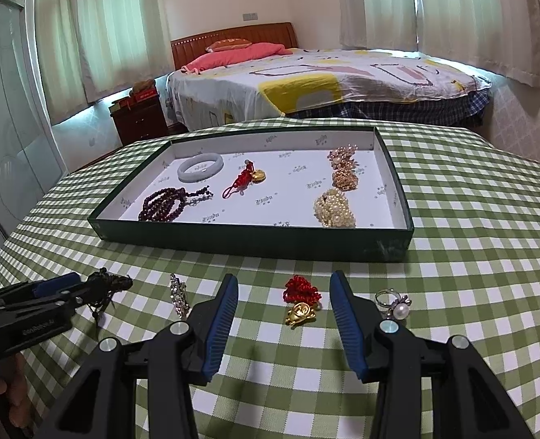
> Depth to the sparkly hair clip at (x=179, y=295), please. Give it in metres.
~0.180 m
> Could you estimate how far the bed at (x=332, y=81) is from the camera? Give it in metres.
~0.551 m
> Between the dark green tray at (x=250, y=238) and the red knot charm at (x=301, y=299), which is nearer the lens?
the red knot charm
